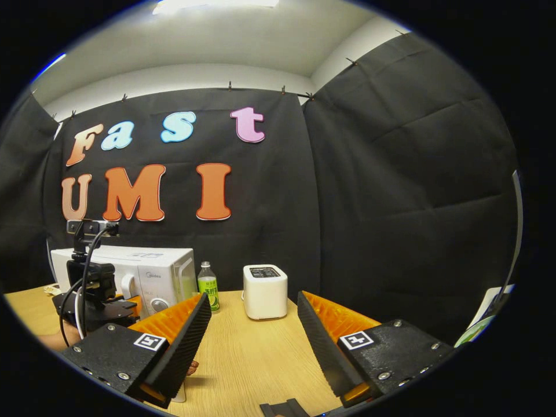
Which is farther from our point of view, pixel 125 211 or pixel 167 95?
pixel 167 95

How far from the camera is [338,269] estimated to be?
2.704 ft

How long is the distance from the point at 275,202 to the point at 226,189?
0.247 meters

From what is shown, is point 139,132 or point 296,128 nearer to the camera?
point 139,132

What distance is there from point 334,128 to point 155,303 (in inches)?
45.73

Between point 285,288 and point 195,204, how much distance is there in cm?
57.5

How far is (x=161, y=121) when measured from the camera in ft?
2.514

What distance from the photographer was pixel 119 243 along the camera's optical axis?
2.076 ft

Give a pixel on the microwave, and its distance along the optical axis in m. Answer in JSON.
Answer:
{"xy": [153, 269], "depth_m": 0.302}

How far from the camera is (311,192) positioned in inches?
38.17

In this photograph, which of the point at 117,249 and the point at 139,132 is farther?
the point at 139,132

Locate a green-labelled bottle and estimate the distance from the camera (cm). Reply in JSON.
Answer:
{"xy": [208, 286], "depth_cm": 51.3}

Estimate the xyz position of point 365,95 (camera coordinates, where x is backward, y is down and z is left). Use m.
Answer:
(-0.708, -0.658, -0.481)

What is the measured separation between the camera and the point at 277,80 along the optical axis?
176.1 centimetres

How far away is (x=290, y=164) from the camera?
962 millimetres

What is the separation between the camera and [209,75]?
1.357m

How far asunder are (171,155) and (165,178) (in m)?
0.138

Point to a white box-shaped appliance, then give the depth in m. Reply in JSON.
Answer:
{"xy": [264, 291], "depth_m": 0.477}

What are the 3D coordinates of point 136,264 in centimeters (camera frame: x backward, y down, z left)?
(-29.4, 13.9, 30.1)

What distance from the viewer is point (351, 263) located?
76.9 centimetres
